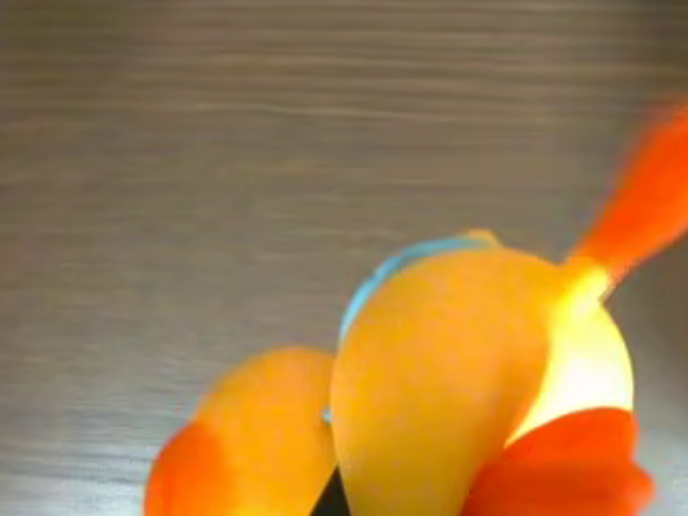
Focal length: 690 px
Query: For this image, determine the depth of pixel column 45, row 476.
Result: Roughly 13.6 in
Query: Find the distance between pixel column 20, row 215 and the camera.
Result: Roughly 12.6 in
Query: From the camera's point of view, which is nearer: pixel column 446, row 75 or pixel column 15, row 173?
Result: Pixel column 446, row 75
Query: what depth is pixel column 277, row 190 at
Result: Roughly 11.6 in
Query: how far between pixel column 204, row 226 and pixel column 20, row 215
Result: Roughly 3.4 in
